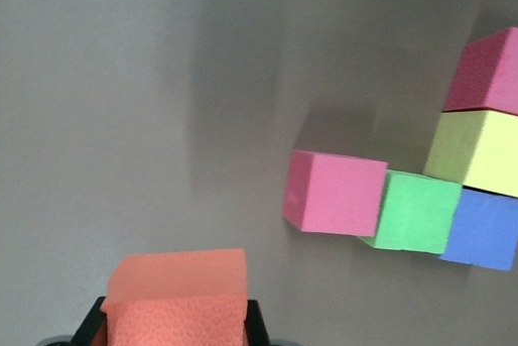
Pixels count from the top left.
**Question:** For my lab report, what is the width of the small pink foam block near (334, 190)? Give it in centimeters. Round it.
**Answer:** About 8 cm

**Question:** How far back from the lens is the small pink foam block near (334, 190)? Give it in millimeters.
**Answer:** About 300 mm

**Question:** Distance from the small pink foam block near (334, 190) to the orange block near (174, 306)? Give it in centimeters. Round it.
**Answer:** About 20 cm

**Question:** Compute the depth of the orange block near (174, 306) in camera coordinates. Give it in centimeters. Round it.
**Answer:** About 14 cm

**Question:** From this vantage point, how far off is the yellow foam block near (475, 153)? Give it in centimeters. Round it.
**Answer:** About 30 cm

